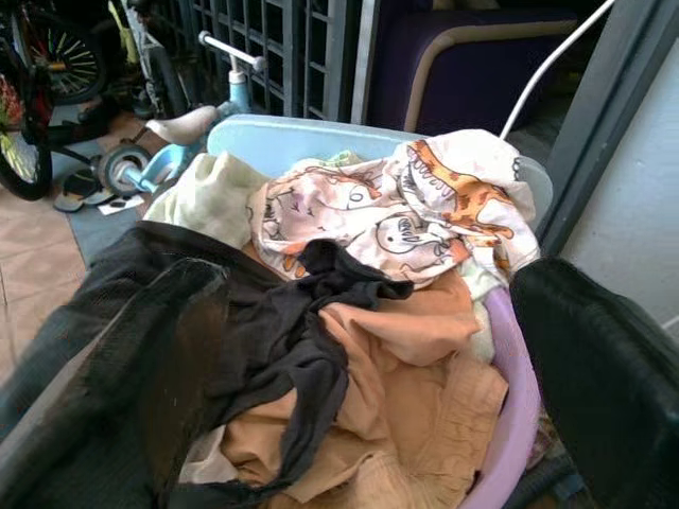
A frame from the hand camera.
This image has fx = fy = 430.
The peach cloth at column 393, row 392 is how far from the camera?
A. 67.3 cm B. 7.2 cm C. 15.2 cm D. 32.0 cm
D. 32.0 cm
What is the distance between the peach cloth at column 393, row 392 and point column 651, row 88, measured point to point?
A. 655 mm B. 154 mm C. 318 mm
A. 655 mm
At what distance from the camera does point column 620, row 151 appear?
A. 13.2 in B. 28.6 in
B. 28.6 in
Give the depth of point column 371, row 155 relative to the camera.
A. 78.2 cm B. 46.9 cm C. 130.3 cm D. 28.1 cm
B. 46.9 cm
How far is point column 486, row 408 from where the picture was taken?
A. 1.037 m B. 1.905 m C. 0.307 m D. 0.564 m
C. 0.307 m
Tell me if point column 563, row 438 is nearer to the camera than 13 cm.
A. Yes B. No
A. Yes
